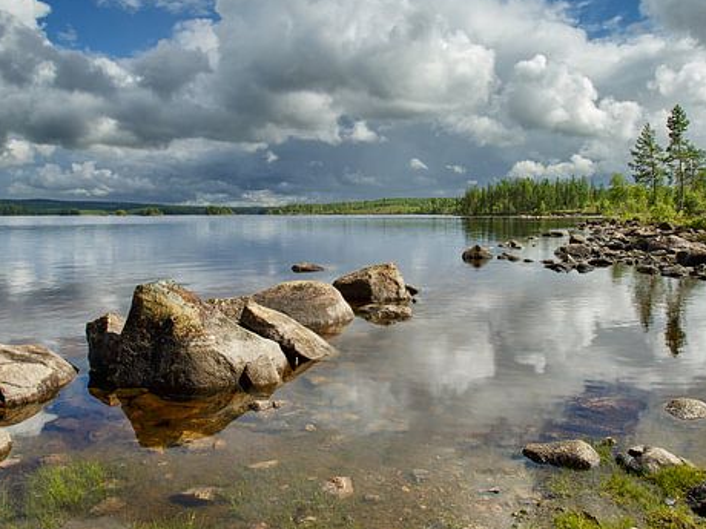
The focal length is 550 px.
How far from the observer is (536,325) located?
25.9 metres

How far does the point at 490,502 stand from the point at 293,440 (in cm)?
519

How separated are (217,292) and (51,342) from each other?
15.4m

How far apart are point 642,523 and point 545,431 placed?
448 centimetres

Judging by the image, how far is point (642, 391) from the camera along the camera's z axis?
1563 centimetres

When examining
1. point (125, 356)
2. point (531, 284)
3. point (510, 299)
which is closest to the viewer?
point (125, 356)

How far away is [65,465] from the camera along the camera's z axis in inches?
489

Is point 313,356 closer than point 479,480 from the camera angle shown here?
No

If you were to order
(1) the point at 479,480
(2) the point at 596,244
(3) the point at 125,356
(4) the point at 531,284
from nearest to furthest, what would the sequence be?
(1) the point at 479,480
(3) the point at 125,356
(4) the point at 531,284
(2) the point at 596,244

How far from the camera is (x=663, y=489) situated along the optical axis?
31.6 ft

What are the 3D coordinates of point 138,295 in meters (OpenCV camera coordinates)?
(-7.29, 1.02, 19.59)

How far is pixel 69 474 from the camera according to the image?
11.8 metres

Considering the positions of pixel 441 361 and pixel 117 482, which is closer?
pixel 117 482

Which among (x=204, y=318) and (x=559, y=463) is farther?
(x=204, y=318)

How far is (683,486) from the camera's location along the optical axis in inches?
381

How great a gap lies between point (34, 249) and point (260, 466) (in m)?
83.9

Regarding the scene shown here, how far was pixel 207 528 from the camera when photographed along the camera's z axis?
949cm

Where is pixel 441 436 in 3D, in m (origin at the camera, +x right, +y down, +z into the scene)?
(2.14, 4.05, 13.09)

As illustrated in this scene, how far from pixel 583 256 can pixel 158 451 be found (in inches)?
2120

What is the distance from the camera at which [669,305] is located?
97.0ft

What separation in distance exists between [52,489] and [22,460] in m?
2.33

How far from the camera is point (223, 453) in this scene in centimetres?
1278

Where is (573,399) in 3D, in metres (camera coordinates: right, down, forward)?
(6.24, 3.79, 15.23)
